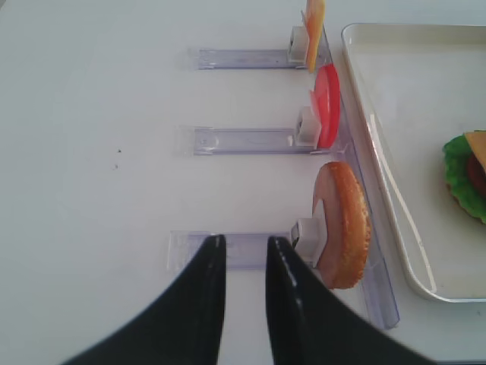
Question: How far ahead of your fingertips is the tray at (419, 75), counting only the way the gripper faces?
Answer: about 33.5 centimeters

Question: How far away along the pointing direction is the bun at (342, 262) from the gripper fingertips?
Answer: about 8.9 centimeters

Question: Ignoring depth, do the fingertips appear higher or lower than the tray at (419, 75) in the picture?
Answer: lower

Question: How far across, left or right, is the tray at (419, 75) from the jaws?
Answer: 20.5 centimeters to the right

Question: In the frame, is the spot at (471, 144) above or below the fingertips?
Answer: above

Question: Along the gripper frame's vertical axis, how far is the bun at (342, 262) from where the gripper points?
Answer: 6.9 centimeters down

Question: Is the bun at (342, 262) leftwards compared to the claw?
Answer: no

